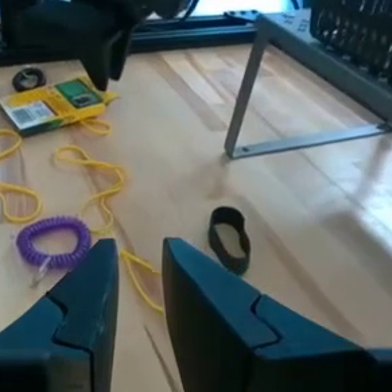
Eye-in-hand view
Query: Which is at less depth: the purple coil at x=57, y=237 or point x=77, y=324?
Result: point x=77, y=324
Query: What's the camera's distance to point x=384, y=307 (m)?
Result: about 0.342 m
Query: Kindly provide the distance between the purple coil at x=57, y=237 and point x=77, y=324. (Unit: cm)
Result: about 27.4 cm
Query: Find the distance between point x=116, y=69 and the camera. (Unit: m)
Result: about 0.440 m
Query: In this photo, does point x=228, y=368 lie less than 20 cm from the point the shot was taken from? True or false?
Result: true
